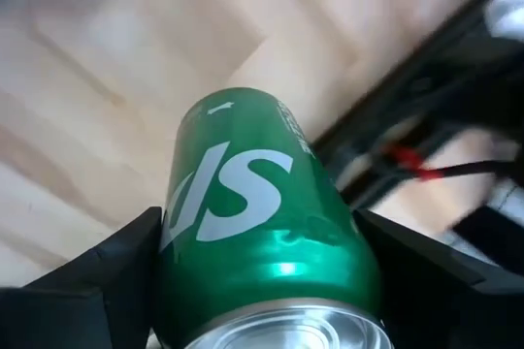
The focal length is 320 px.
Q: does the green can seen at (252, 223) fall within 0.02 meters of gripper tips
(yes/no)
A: No
